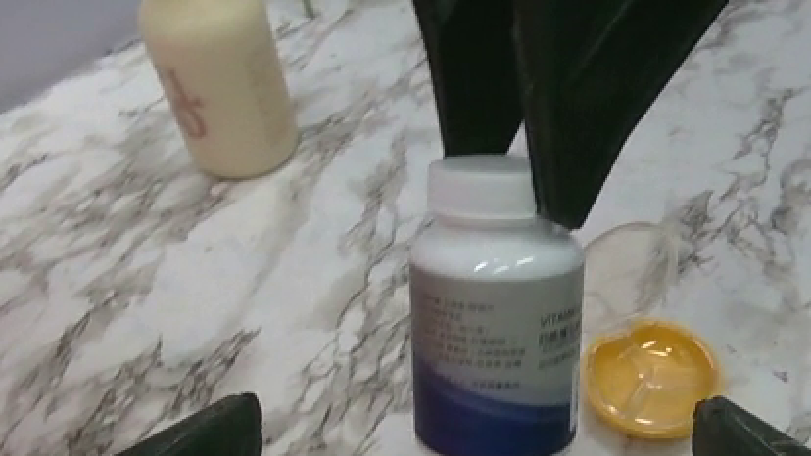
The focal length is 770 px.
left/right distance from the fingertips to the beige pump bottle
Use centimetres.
17.1 centimeters left
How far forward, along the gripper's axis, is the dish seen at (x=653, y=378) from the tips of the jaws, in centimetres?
16.4 centimeters
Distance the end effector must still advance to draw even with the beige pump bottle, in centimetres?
34.0 centimeters
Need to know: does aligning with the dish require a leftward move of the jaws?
no
